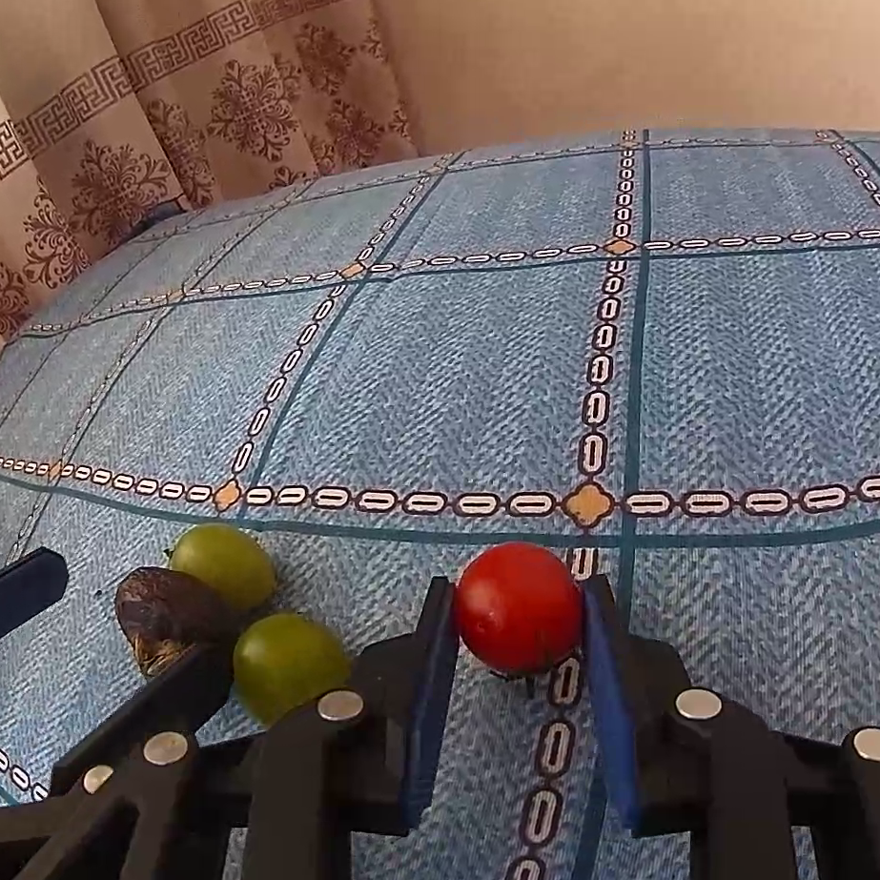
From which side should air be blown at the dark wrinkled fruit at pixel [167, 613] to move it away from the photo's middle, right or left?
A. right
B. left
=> A.
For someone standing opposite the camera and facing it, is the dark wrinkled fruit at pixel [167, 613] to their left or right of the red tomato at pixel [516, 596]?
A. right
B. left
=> A.
